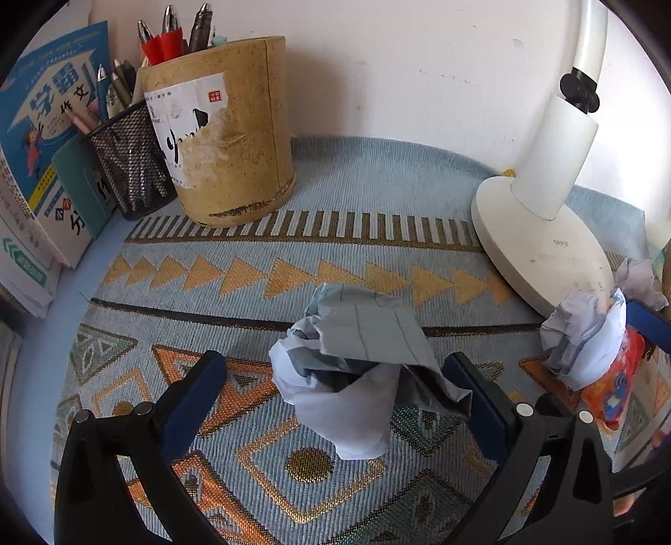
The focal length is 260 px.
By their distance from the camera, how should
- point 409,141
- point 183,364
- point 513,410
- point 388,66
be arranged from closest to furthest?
point 513,410 < point 183,364 < point 388,66 < point 409,141

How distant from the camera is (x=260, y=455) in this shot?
0.282 ft

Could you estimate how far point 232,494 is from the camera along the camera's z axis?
2.90 inches

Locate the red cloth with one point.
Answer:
(616, 377)

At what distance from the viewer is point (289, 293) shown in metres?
0.132

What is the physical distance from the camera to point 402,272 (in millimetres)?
141

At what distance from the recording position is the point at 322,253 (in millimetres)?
148

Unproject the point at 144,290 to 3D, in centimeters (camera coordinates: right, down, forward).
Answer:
(-11.9, 0.5, 13.2)

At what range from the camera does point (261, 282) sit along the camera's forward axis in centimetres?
13.6

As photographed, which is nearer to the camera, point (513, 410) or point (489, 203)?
point (513, 410)

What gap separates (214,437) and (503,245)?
0.186 m

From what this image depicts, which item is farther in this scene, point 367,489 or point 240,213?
point 240,213

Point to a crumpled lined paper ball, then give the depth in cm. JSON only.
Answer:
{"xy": [356, 368], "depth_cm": 7.4}

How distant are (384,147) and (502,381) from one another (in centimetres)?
20.5

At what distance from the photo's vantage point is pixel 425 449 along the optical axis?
8.7cm

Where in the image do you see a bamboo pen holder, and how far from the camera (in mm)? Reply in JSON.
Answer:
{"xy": [226, 138], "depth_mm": 113}

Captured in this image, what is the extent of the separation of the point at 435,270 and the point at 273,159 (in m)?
0.118

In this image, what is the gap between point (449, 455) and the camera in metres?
0.084

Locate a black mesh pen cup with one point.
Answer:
[130, 168]

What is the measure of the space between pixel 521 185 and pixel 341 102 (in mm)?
167

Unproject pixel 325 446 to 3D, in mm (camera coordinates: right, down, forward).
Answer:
(-4, 66, 90)
